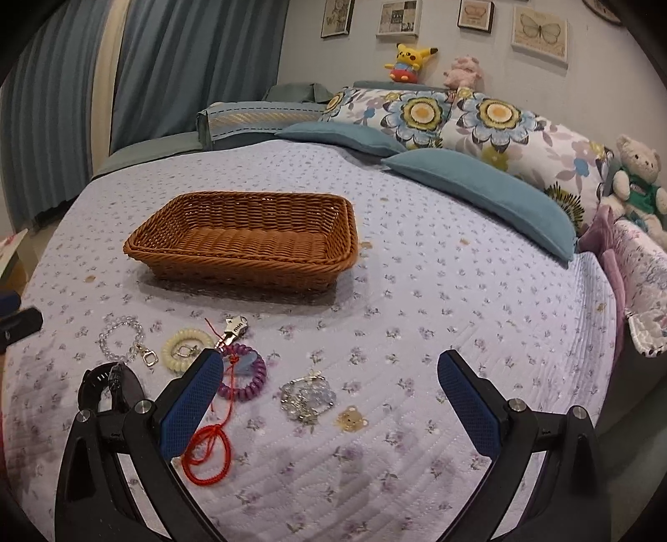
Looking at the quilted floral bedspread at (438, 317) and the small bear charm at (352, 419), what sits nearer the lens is the small bear charm.
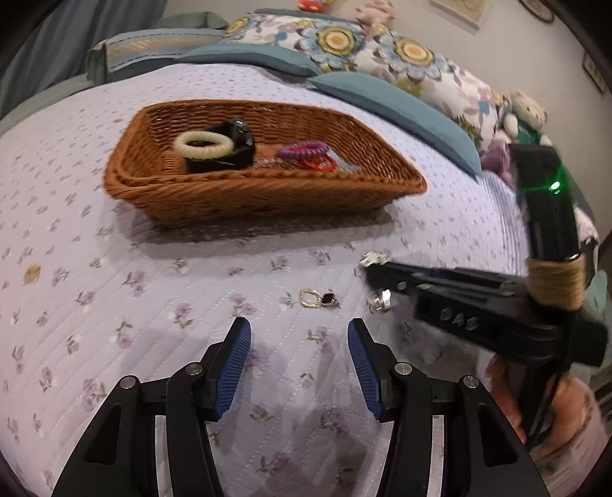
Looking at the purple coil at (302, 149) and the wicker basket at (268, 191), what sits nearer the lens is the wicker basket.
